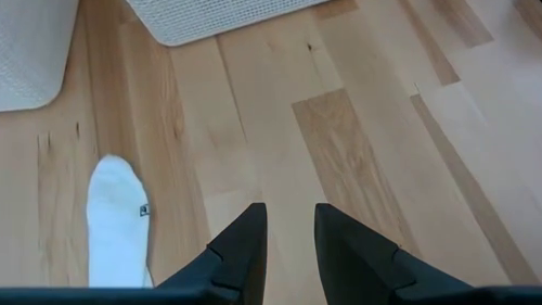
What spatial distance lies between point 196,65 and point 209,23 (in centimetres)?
3.8

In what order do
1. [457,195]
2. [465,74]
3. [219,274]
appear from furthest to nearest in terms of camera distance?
[465,74], [457,195], [219,274]

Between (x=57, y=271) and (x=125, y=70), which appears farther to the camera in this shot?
(x=125, y=70)

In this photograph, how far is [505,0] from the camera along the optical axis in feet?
1.028

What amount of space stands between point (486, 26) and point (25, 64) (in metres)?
0.381

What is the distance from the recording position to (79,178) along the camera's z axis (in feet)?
0.916

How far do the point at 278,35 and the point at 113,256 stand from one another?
0.228 meters

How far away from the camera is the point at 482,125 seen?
0.268 metres

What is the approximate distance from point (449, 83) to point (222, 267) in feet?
0.911

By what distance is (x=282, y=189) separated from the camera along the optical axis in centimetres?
26.1

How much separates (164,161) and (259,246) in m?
0.215

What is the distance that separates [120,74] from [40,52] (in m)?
0.065

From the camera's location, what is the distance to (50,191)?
0.277 meters

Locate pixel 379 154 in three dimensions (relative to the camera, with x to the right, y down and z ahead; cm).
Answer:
(8.1, 0.2, 26.6)

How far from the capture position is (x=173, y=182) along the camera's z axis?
0.270m

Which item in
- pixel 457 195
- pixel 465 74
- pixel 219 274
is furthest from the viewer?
pixel 465 74

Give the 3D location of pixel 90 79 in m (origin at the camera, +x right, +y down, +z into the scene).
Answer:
(-0.167, -0.067, 0.319)

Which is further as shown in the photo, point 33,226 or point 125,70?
point 125,70

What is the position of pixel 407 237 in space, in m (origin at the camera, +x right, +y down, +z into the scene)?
(0.092, 0.057, 0.239)

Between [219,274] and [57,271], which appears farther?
[57,271]

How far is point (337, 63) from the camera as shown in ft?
0.992

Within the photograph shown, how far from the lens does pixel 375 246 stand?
0.246ft

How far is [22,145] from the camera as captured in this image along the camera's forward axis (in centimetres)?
29.7
